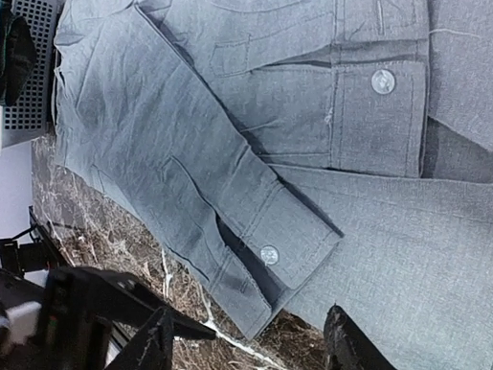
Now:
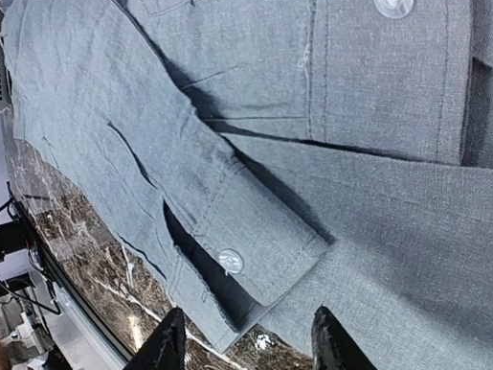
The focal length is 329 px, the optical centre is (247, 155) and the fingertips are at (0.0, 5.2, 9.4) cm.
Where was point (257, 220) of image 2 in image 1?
[292, 222]
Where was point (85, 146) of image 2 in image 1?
[143, 172]
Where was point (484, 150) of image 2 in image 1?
[436, 170]
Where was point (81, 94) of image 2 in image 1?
[146, 130]
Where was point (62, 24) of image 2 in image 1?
[134, 72]
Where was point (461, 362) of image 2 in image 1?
[434, 319]
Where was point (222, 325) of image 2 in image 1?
[256, 311]
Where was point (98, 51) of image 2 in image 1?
[167, 97]
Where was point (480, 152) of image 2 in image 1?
[433, 171]
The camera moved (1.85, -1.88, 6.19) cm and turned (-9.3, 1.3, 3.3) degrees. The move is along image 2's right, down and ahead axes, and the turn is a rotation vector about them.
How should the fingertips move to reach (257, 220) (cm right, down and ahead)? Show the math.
Match in image 1: (292, 222)
Lens distortion: small
Corrected for the turn = (292, 222) rotated by (9.3, -1.3, -3.3) degrees = (286, 165)
Disparity in y = 165 - 220 = -55 px
Pixels from centre = 165 - 155 = 10 px
Depth = (focal length · move down - pixels from centre · move ahead) / disparity = (329 · (-1.88) - 10 · 6.19) / (-55) = (-618.52 - 61.9) / (-55) = -680.42 / (-55) = 12.4 cm
Right of the camera = (x - centre x) · depth / focal length = (257 - 247) · 12.4 / 329 = 0.4 cm
Down from the camera = (y - centre y) · depth / focal length = (220 - 155) · 12.4 / 329 = 2.4 cm
Offset = (right, down, depth) - fingertips = (0.4, 2.4, 12.4) - (0.0, 5.2, 9.4) = (0.4, -2.8, 3.0) cm
Between the fingers? no
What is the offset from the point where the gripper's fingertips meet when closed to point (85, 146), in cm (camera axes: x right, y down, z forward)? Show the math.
Match in image 1: (143, 172)
Lens distortion: too large to triangulate
Depth ≈ 22.2 cm
Right of the camera ≈ -12.0 cm
Down from the camera ≈ -0.7 cm
Offset = (right, down, depth) - fingertips = (-12.0, -0.7, 22.2) - (0.0, 5.2, 9.4) = (-12.0, -5.9, 12.8) cm
Between the fingers? no
